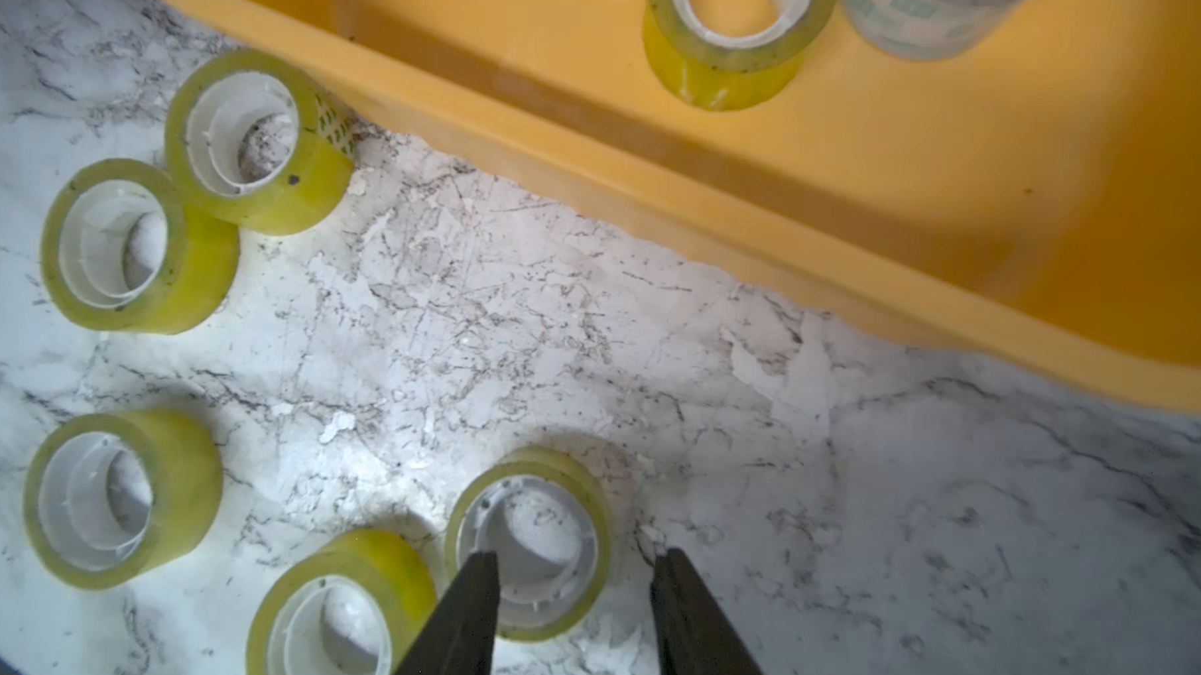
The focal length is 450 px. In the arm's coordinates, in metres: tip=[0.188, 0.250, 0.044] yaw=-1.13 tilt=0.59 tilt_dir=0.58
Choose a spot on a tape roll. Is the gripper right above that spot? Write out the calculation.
Tape roll: pixel (125, 473)
Spot straight below the gripper: (588, 549)
Gap right in the picture ≈ -0.151 m
Gap up in the picture ≈ 0.013 m
Picture right, in the arm's axes = (cos(yaw), sin(yaw)) = (cos(-1.13), sin(-1.13)) = (0.427, -0.904)
Picture up, in the arm's axes = (-sin(yaw), cos(yaw)) = (0.904, 0.427)
Move = gap right × picture right + gap up × picture up = -0.151 × (0.427, -0.904) + 0.013 × (0.904, 0.427) = (-0.053, 0.142) m
Goal = tip + move = (0.188, 0.250) + (-0.053, 0.142) = (0.135, 0.392) m
Distance to move = √((-0.053)² + 0.142²) = 0.152 m
Lined up (within 0.02 m)? 0.152 ≥ 0.02, so no
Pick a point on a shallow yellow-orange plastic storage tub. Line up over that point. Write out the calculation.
Shallow yellow-orange plastic storage tub: pixel (987, 199)
Spot straight below the gripper: (588, 549)
Gap right in the picture ≈ 0.111 m
Gap up in the picture ≈ 0.089 m
Picture right, in the arm's axes = (cos(yaw), sin(yaw)) = (cos(-1.13), sin(-1.13)) = (0.427, -0.904)
Picture up, in the arm's axes = (-sin(yaw), cos(yaw)) = (0.904, 0.427)
Move = gap right × picture right + gap up × picture up = 0.111 × (0.427, -0.904) + 0.089 × (0.904, 0.427) = (0.128, -0.062) m
Goal = tip + move = (0.188, 0.250) + (0.128, -0.062) = (0.316, 0.188) m
Distance to move = √(0.128² + (-0.062)²) = 0.142 m
Lined up already (within 0.02 m)? 0.142 ≥ 0.02, so no
